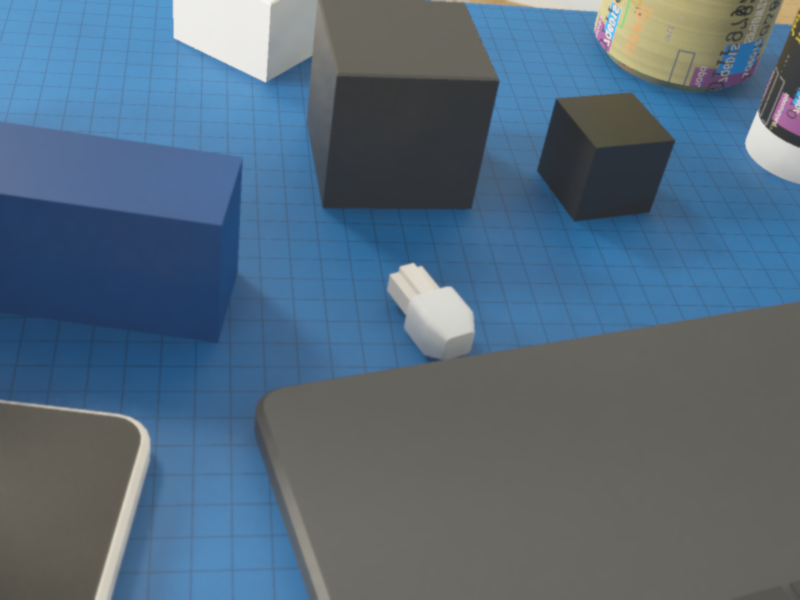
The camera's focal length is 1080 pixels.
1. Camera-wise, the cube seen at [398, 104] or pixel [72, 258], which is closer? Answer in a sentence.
Between the cube seen at [398, 104] and pixel [72, 258], the one closer to the camera is pixel [72, 258].
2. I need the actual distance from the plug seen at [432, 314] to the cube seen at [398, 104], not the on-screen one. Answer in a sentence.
A string stretched from the plug seen at [432, 314] to the cube seen at [398, 104] would measure 3.0 inches.
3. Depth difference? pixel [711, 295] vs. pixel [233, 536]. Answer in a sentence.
Along the viewing axis, pixel [711, 295] lies beyond pixel [233, 536] by 3.9 inches.
